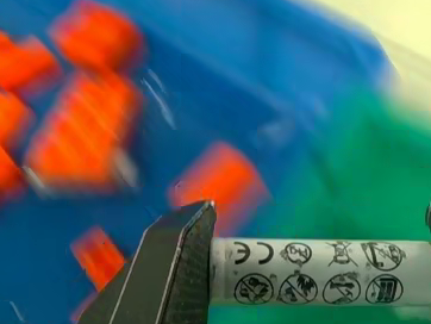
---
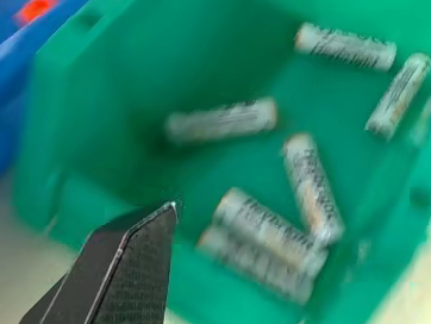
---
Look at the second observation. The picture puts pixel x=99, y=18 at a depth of 0.15 m.
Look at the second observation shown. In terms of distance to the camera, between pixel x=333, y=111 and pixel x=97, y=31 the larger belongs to pixel x=333, y=111.
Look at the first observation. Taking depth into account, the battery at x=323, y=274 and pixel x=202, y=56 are 0.17 m apart.
